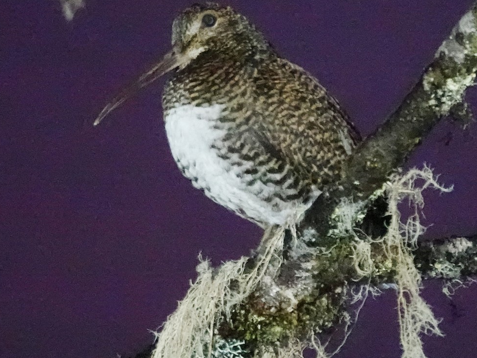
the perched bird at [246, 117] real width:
11.1 cm
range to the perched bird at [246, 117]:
58.8 cm
